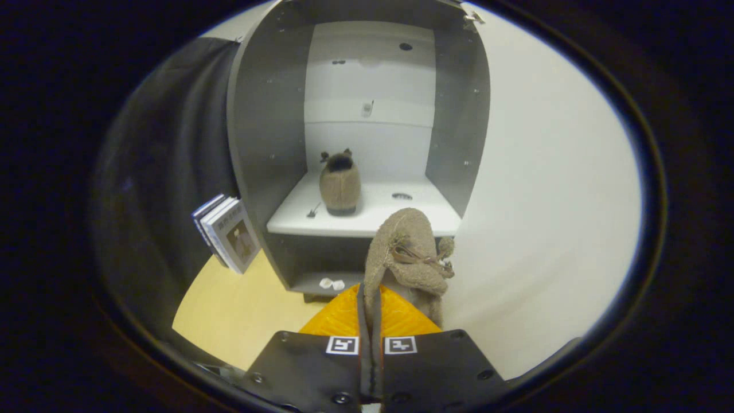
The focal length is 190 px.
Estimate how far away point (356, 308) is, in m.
0.103
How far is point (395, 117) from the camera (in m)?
0.405
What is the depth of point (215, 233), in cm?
38.4
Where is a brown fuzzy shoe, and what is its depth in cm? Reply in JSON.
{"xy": [340, 185], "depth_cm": 27.1}
